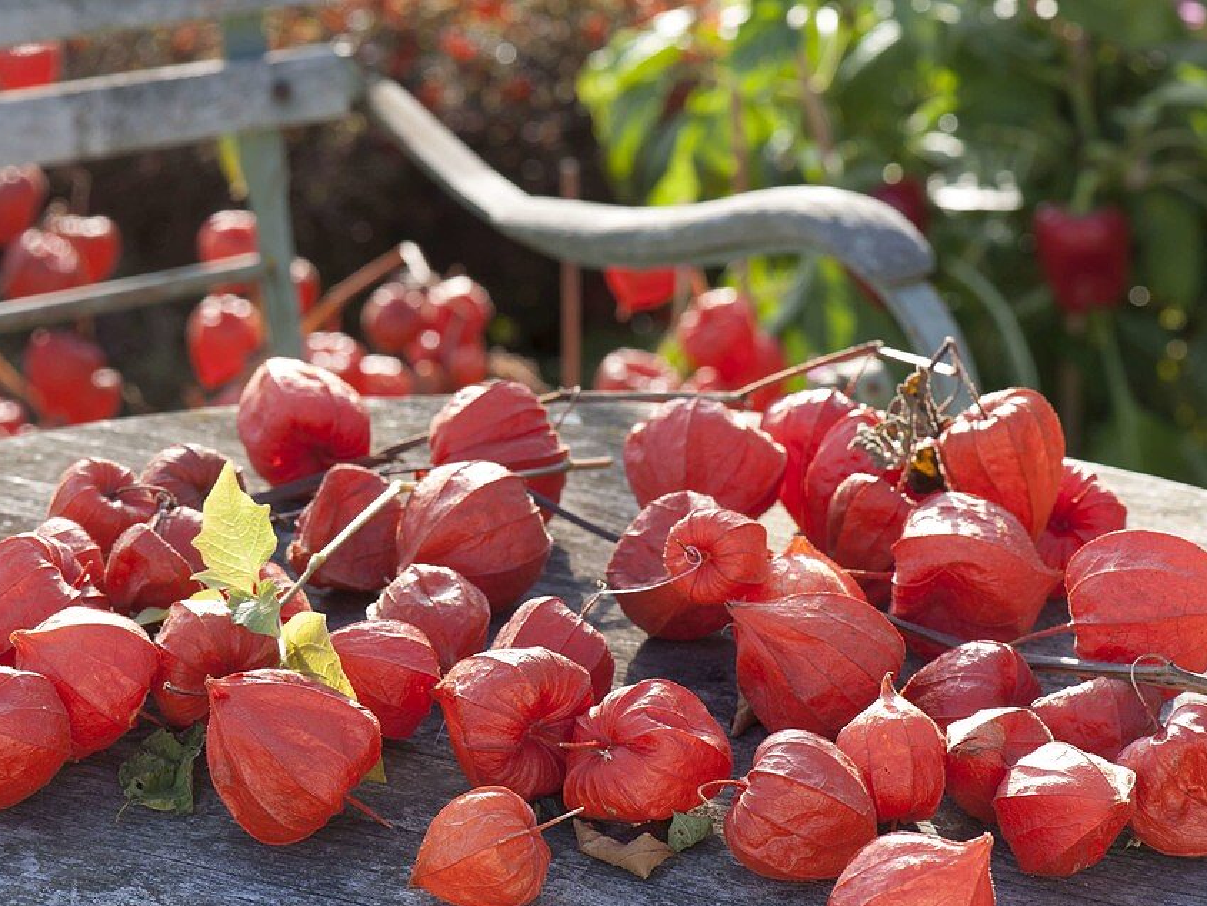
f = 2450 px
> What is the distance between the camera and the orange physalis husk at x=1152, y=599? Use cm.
70 cm
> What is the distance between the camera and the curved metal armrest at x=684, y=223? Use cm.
108 cm
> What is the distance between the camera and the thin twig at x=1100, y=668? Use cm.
71 cm
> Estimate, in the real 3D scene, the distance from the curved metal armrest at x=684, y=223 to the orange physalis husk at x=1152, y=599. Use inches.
16 in
